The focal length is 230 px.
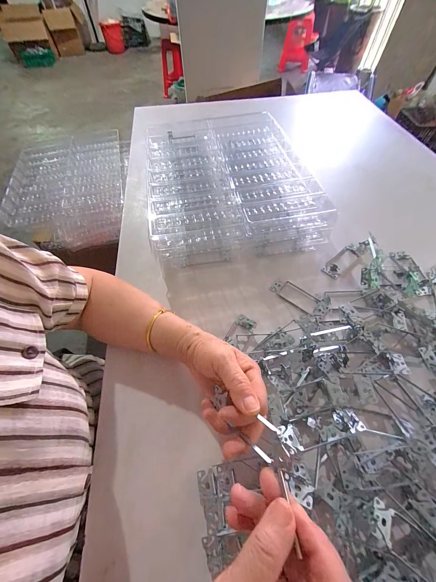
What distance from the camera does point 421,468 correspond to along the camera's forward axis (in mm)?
273

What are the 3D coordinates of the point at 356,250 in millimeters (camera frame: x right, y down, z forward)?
(290, -84, 476)

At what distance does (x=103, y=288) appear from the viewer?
0.351m

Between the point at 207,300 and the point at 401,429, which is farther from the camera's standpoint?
the point at 207,300

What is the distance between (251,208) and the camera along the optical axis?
455 millimetres

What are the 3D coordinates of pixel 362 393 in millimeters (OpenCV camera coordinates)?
(198, 139, 311)

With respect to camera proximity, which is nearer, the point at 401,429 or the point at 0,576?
the point at 0,576

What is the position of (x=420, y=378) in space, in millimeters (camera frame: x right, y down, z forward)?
(307, 133, 346)

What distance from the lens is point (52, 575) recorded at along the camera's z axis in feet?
0.583

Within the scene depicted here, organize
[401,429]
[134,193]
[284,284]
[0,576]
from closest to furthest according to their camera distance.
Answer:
[0,576] < [401,429] < [284,284] < [134,193]

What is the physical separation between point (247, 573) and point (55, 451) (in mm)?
180

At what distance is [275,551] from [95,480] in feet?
0.819

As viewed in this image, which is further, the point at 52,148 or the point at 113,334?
the point at 52,148

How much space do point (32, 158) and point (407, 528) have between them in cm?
124.3

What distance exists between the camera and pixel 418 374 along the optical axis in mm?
349

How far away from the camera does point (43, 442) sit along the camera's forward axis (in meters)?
0.198

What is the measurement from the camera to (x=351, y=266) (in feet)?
1.507

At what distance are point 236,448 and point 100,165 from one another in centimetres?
93.4

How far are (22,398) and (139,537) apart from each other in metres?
0.218

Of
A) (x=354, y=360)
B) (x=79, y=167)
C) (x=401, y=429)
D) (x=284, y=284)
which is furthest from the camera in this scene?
(x=79, y=167)

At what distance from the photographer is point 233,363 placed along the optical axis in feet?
0.826

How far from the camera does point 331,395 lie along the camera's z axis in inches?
12.41

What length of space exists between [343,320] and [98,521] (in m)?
0.432
